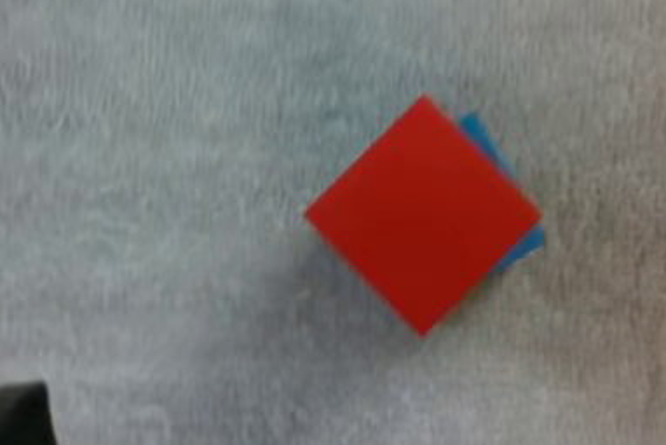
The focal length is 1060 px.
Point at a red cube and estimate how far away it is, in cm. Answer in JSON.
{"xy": [422, 213], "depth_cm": 23.9}
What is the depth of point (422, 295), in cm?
23.9
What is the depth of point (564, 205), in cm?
31.0
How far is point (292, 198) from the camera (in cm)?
30.9
